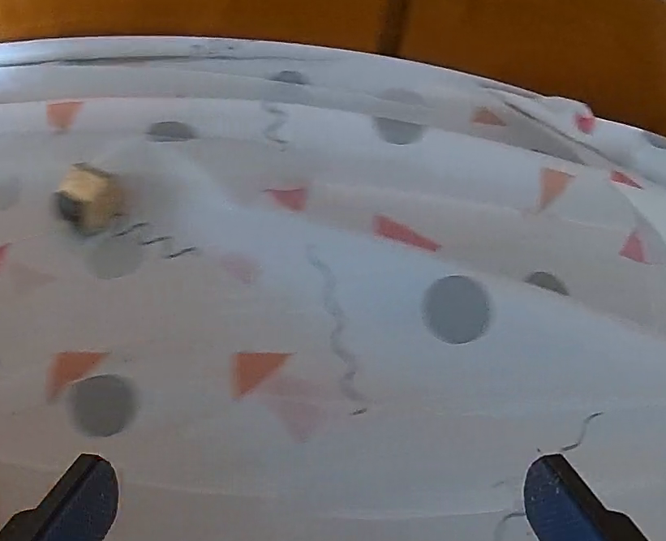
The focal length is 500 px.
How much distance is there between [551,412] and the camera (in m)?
0.207

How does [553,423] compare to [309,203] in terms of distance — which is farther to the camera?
[309,203]

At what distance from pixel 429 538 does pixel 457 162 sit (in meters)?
0.206

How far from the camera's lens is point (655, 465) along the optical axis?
0.192m

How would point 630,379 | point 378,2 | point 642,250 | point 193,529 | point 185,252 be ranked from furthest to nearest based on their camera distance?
1. point 378,2
2. point 642,250
3. point 185,252
4. point 630,379
5. point 193,529

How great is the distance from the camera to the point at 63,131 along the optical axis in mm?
273

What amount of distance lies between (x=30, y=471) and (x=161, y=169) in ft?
0.577

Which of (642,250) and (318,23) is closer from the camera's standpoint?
(642,250)

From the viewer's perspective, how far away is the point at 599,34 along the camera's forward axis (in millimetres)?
332

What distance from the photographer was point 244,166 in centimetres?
27.4

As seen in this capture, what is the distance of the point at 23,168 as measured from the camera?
0.881ft

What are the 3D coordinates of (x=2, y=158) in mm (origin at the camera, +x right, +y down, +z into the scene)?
(-212, -77, 267)

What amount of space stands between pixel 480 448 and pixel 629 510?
0.281ft

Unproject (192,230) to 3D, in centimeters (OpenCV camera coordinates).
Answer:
(-7.5, -2.2, 26.1)

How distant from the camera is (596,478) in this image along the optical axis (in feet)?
0.637

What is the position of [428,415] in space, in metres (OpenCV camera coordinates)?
(0.042, 0.063, 0.209)

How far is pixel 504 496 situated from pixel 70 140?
309 millimetres

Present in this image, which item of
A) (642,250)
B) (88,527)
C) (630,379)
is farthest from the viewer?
(642,250)

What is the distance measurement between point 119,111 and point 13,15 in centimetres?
20.2

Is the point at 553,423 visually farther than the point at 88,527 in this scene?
Yes

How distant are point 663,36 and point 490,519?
0.396 m

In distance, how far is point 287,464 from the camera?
18.9 centimetres

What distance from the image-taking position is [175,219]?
10.39 inches
